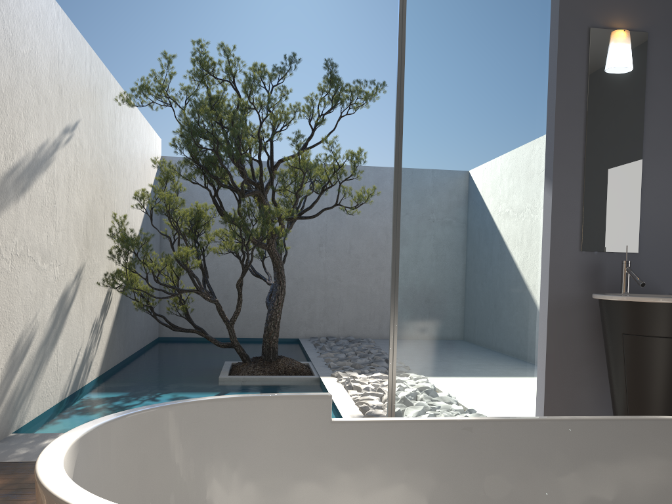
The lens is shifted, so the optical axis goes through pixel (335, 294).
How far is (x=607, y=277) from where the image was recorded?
3.39m

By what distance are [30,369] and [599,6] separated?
4.21 meters

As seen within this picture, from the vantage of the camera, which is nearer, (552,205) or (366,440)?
(366,440)

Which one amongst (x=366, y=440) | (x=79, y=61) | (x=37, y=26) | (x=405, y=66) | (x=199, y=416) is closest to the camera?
(x=199, y=416)

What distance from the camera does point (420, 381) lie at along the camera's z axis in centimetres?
339

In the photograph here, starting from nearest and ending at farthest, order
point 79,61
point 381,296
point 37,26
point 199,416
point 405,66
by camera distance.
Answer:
point 199,416, point 405,66, point 37,26, point 79,61, point 381,296

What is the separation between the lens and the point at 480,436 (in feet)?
5.49

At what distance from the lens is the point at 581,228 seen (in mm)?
3352

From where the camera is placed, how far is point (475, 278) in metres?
3.40

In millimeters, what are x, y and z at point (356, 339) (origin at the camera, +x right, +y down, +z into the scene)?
(316, 719, 9177)

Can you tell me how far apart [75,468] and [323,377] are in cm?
473

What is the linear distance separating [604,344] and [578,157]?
3.61 feet

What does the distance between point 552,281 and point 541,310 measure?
0.64 ft

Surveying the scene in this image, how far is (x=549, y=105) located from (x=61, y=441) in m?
3.17

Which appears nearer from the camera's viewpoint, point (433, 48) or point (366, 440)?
point (366, 440)

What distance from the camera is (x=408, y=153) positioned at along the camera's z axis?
332 cm

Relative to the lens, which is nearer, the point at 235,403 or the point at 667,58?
the point at 235,403

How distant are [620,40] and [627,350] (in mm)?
1770

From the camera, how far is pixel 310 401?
1.61m

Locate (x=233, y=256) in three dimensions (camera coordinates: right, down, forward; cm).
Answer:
(-158, -58, 899)

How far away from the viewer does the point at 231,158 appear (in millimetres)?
4931

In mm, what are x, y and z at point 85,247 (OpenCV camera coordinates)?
(-2198, -413, 5097)

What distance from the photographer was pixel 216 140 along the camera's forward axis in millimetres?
5008
